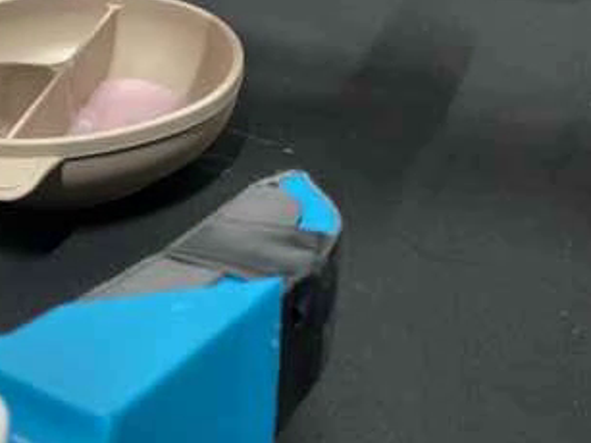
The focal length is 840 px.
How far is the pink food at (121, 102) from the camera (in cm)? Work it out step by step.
Real size ≈ 5.2 cm
Edge pixels: (79, 112), (173, 91)
Size in the image = √((173 − 79)² + (112 − 91)²) = 96 px
Depth = focal length × real size ÷ size in the image = 840 × 5.2 ÷ 96 = 45.5 cm
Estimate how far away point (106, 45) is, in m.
0.46
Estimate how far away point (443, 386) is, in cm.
28.4
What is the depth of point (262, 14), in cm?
53.7
